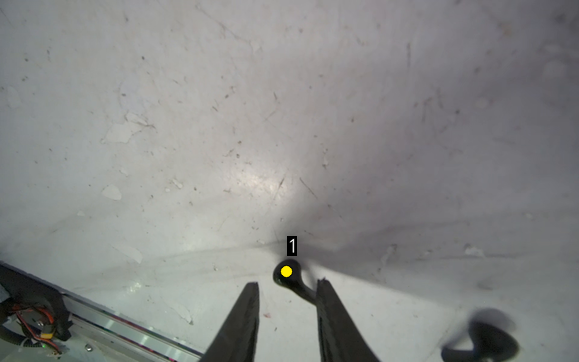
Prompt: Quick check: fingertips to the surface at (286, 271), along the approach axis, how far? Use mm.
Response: 11 mm

